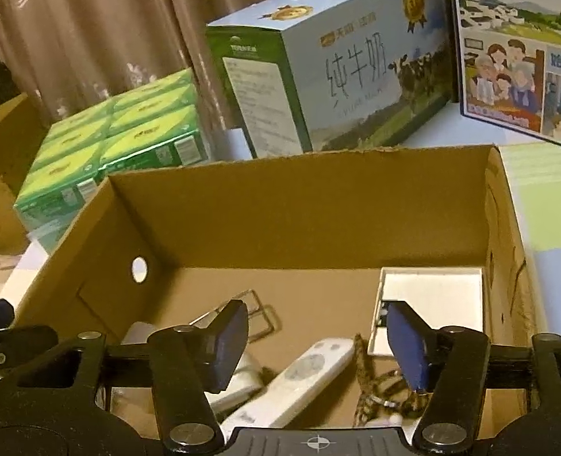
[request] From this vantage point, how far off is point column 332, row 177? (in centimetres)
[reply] about 31.5 centimetres
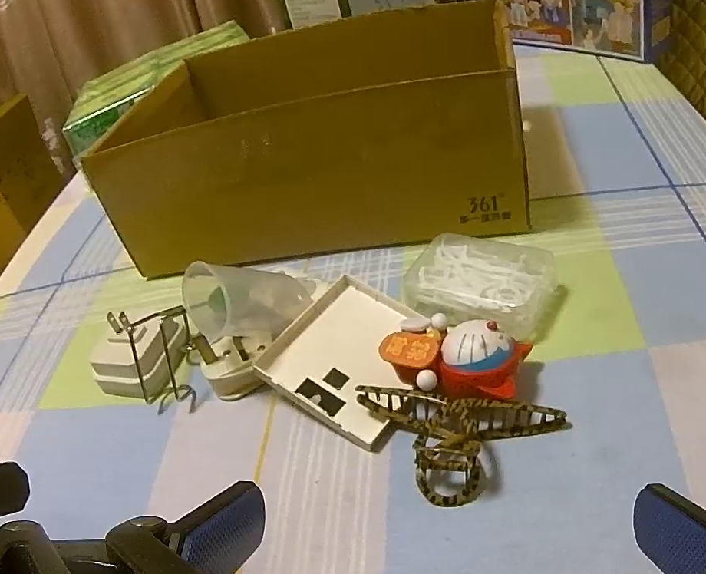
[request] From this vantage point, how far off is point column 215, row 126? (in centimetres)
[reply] about 38.1 centimetres
